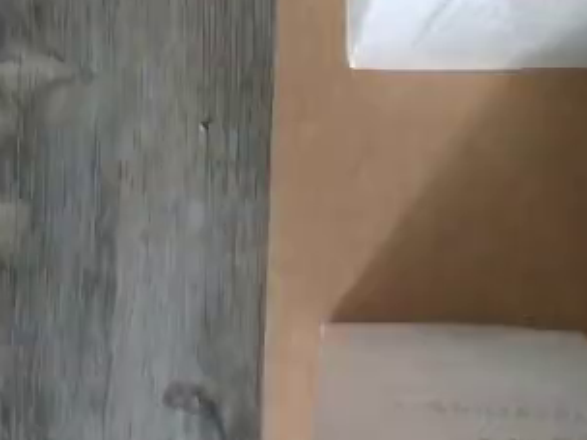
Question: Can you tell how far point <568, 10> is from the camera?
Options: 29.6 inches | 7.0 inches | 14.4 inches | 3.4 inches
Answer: 7.0 inches

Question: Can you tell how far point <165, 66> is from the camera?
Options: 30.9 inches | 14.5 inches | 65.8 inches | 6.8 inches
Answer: 14.5 inches

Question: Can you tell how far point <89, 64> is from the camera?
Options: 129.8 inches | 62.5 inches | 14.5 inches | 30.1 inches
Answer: 14.5 inches

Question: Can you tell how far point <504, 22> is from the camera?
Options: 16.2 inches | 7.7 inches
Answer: 7.7 inches

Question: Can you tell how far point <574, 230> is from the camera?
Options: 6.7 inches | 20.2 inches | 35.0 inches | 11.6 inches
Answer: 11.6 inches

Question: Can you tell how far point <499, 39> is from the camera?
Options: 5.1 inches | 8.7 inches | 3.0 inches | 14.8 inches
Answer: 8.7 inches

